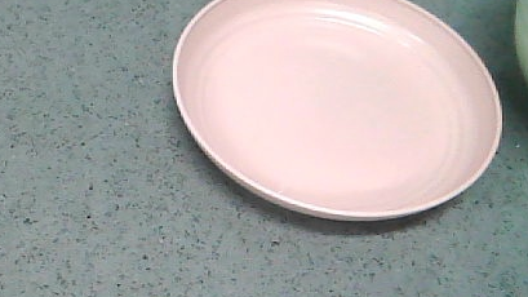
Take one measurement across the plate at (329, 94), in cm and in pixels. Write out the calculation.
Physical size ≈ 19.4 cm
Edge pixels: (173, 58), (498, 139)
Size in the image = √((498 − 173)² + (139 − 58)²) = 335 px
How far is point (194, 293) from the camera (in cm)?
32.9
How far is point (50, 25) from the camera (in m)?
0.433
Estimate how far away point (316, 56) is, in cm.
42.4
